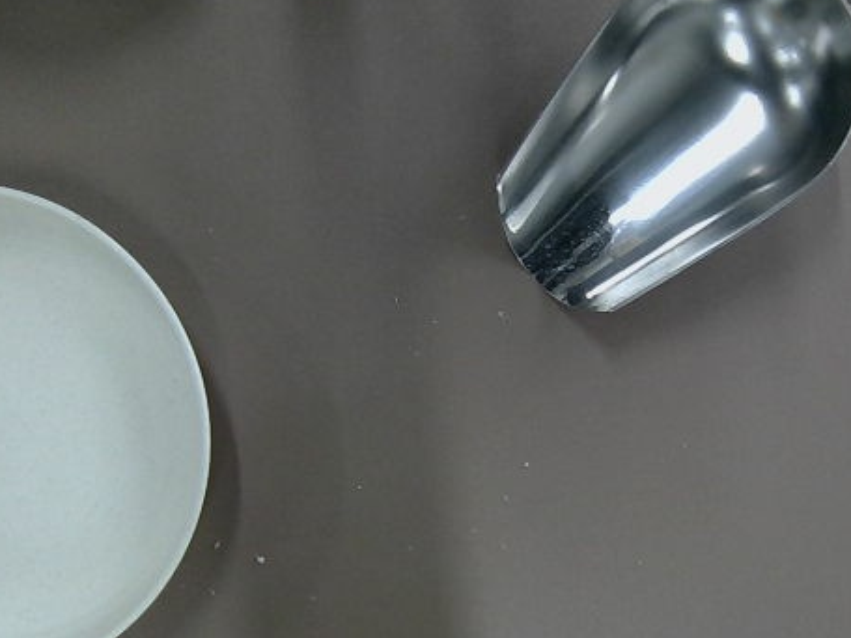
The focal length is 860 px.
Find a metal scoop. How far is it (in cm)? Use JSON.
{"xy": [695, 137], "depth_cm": 32.7}
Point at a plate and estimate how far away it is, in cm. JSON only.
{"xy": [60, 437], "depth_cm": 36.3}
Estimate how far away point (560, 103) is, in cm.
32.8
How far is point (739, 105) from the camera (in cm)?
32.5
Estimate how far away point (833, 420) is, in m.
0.353
